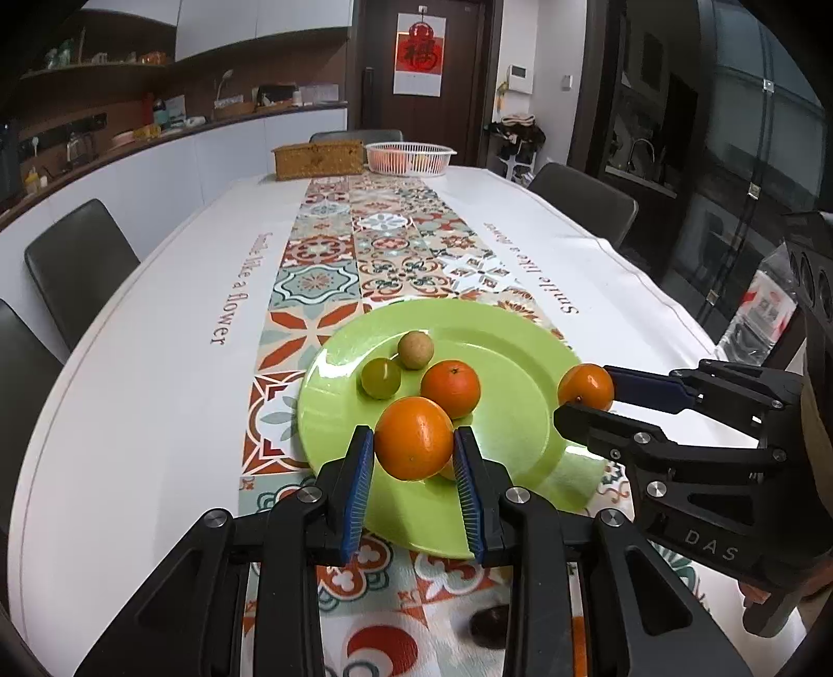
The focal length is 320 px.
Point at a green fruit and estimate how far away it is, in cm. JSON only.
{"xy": [380, 374], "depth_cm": 21.3}
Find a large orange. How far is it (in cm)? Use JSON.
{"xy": [415, 433], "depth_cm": 11.2}
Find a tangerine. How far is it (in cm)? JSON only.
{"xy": [588, 386], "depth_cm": 13.3}
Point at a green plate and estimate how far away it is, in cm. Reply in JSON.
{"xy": [519, 360], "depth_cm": 25.6}
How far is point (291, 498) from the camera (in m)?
0.07
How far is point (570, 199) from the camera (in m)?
0.65
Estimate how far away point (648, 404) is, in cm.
13.0
